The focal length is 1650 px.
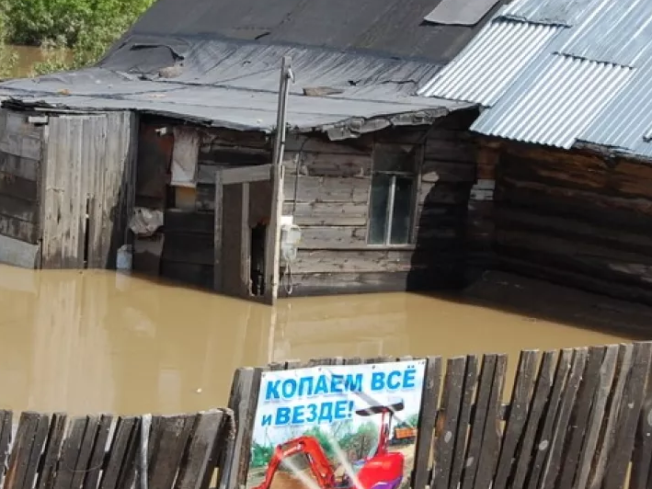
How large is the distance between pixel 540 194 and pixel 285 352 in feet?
15.8

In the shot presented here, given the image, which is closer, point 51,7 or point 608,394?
point 608,394

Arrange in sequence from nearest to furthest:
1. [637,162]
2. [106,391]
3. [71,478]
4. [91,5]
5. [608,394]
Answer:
[71,478] < [608,394] < [106,391] < [637,162] < [91,5]

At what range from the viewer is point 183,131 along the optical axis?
759 inches

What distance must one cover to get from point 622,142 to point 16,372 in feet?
23.5

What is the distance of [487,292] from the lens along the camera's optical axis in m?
20.1

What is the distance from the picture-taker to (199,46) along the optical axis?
79.5ft

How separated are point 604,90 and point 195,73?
22.0 feet

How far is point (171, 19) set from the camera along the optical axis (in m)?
25.4

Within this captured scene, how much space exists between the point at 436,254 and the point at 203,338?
168 inches

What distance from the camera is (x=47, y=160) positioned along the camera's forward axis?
19004 mm

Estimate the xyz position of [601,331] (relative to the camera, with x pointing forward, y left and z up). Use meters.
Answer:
(18.11, -3.00, -0.94)

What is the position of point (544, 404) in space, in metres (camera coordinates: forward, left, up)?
(9.75, -1.28, -0.94)

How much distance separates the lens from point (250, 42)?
2373cm

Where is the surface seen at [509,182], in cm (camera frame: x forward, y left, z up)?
(2026, -225, 76)

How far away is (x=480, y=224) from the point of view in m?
20.4

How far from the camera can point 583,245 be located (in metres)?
19.5

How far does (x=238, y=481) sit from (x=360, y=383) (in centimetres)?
86

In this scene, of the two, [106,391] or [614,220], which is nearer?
[106,391]

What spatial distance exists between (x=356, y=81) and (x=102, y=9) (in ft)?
102

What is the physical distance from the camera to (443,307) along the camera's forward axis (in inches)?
758

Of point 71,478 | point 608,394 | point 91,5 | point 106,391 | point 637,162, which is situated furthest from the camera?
point 91,5

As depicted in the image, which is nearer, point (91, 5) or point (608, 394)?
point (608, 394)
